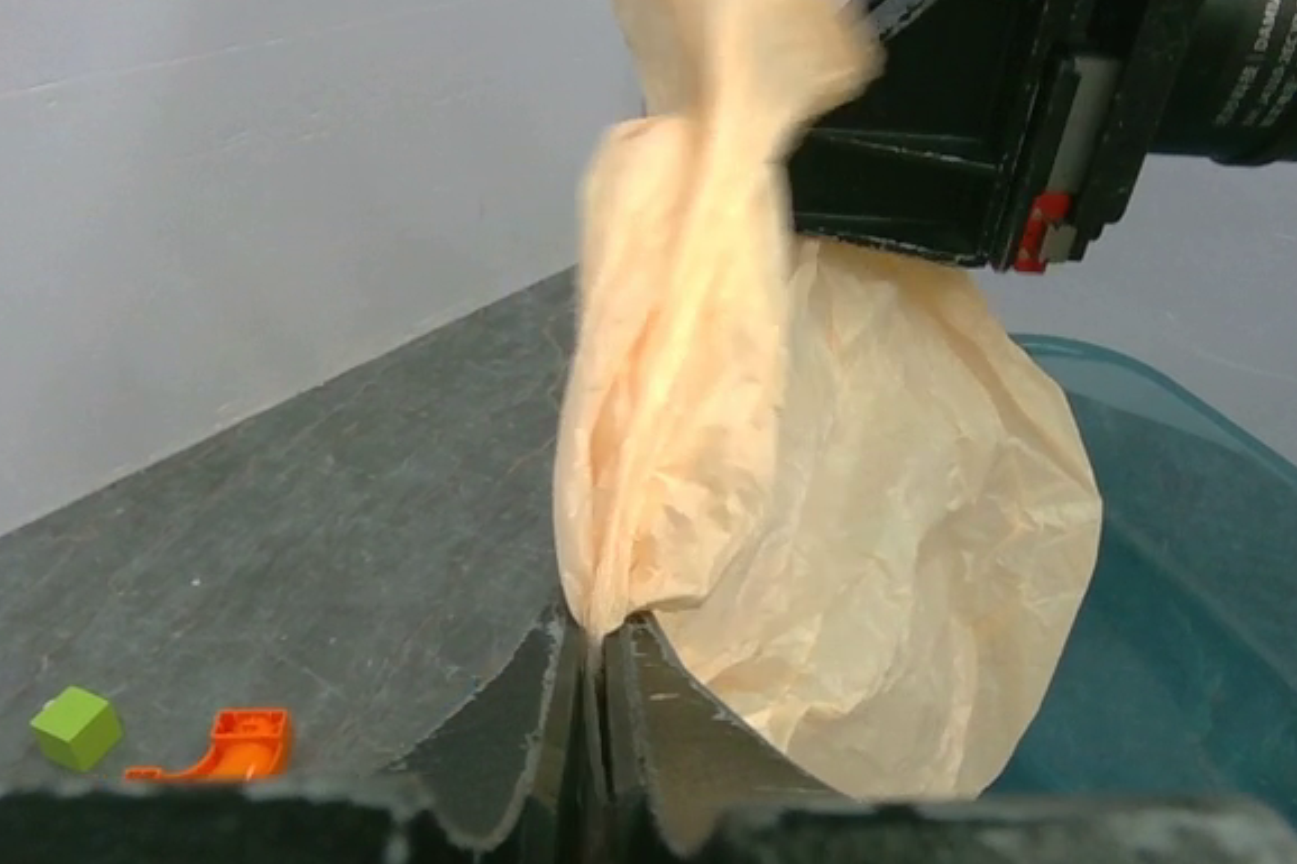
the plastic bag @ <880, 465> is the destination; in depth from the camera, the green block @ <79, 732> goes closer
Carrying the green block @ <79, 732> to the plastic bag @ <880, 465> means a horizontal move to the right in the frame.
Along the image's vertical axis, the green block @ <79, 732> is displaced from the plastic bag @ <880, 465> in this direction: down.
